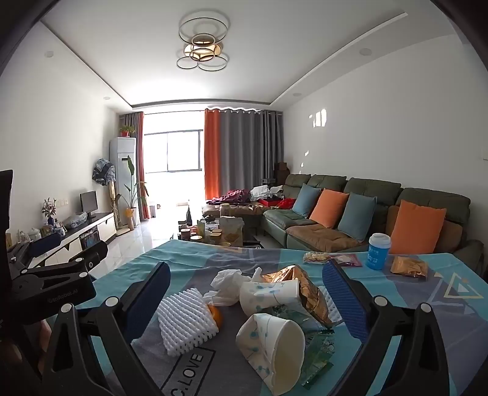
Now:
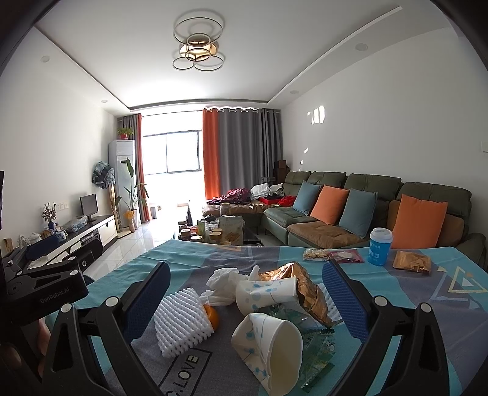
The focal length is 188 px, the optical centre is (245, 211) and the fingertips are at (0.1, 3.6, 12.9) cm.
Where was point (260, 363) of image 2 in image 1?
[263, 361]
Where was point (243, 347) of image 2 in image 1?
[247, 346]
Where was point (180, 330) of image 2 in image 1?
[185, 330]
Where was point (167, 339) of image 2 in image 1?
[172, 338]
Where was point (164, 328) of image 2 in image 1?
[169, 327]
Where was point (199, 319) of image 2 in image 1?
[204, 319]
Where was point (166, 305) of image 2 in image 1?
[170, 304]
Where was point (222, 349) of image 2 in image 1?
[225, 348]
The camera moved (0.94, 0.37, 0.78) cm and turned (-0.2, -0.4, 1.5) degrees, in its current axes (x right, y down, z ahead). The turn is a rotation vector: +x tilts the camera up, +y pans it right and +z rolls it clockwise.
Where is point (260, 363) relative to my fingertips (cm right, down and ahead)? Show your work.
Same point in image 1: (263, 361)
Lens distortion: too large to triangulate
Estimated depth ≈ 14.3 cm
Right of the camera ≈ 1.5 cm
Down from the camera ≈ 15.5 cm
From the fingertips = (right, down, depth) − fingertips = (1.5, 15.5, 14.3) − (0.1, 3.6, 12.9) = (1.4, 11.9, 1.4) cm
Is that point where the fingertips would close? no
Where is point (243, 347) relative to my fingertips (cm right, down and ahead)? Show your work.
Same point in image 1: (247, 346)
Lens distortion: too large to triangulate
Estimated depth ≈ 15.9 cm
Right of the camera ≈ -0.2 cm
Down from the camera ≈ 14.3 cm
From the fingertips = (right, down, depth) − fingertips = (-0.2, 14.3, 15.9) − (0.1, 3.6, 12.9) = (-0.3, 10.7, 3.0) cm
Is that point where the fingertips would close? no
